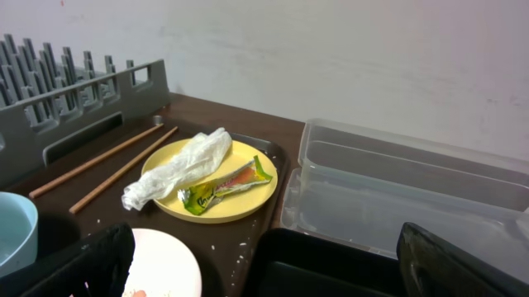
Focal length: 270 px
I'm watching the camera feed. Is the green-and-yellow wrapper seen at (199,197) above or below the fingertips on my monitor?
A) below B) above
B
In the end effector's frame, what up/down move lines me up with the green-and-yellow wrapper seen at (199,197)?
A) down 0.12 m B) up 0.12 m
A
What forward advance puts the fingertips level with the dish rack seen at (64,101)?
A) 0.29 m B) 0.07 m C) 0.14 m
A
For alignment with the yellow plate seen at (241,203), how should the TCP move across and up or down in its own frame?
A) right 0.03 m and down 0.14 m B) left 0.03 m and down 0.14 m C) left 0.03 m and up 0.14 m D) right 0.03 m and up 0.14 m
B
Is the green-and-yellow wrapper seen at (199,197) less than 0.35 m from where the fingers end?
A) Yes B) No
A
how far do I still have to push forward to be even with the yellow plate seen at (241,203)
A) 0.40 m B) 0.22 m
B
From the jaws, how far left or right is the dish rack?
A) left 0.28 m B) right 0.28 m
A
